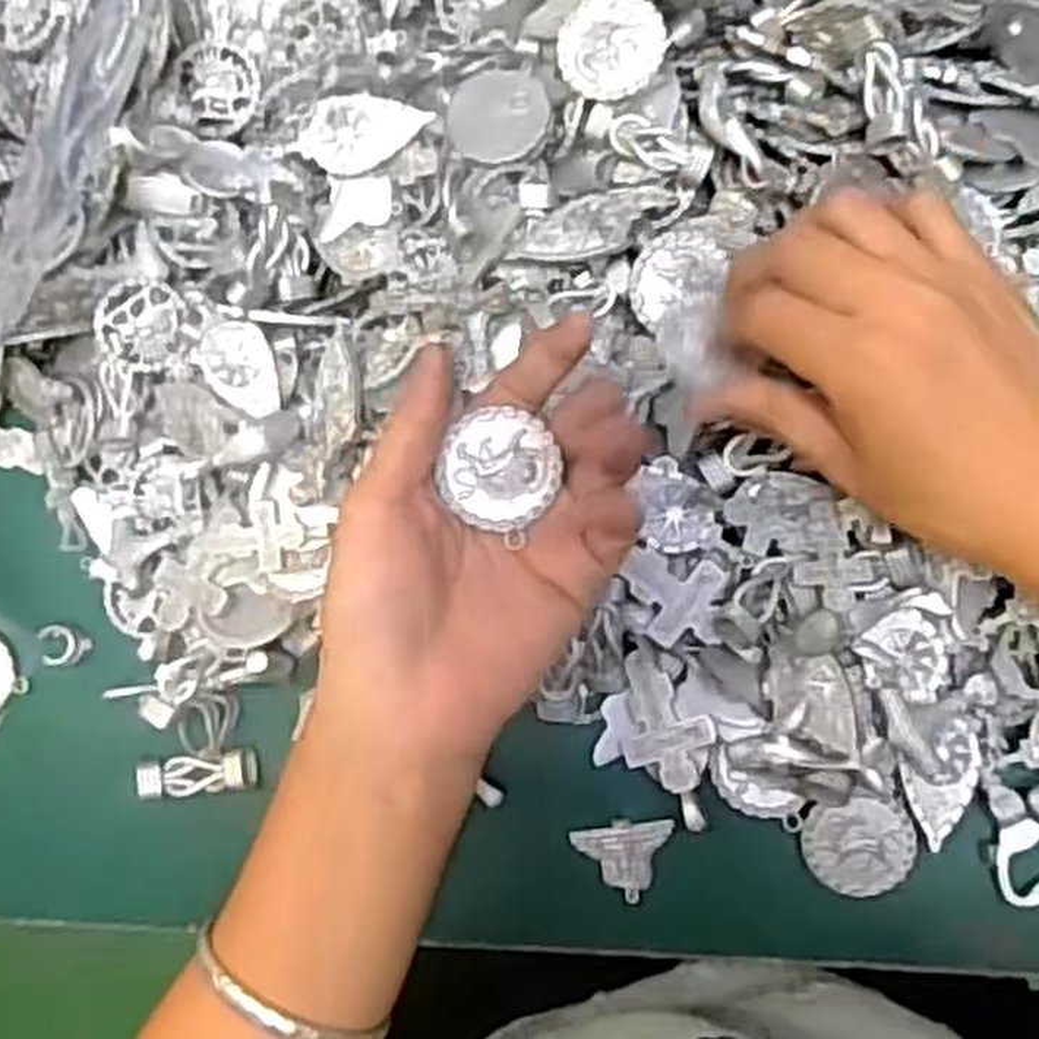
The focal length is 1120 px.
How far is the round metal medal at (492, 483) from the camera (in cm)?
33.8
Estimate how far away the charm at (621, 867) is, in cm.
39.9
